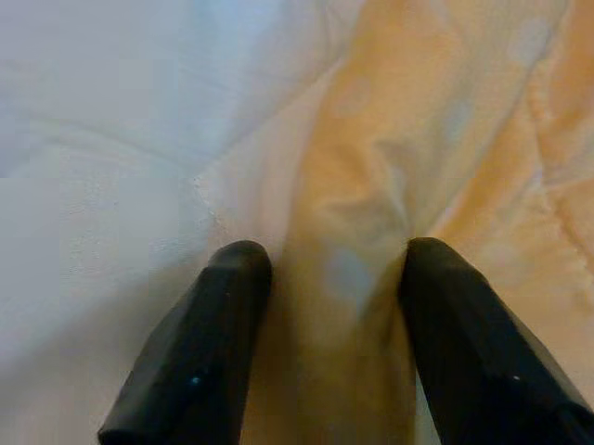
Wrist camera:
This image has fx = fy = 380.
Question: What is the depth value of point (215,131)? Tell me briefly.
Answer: Looks like 10.6 centimetres.

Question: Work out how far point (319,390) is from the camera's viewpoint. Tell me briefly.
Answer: About 7.9 centimetres from the camera.

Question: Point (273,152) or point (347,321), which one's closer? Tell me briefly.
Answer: Point (347,321) is in front.

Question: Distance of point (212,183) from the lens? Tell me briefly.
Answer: About 10.7 centimetres from the camera.

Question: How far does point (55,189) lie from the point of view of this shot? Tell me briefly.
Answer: Maybe 9.2 centimetres.

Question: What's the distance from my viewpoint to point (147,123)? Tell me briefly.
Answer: 10.3 centimetres from the camera.

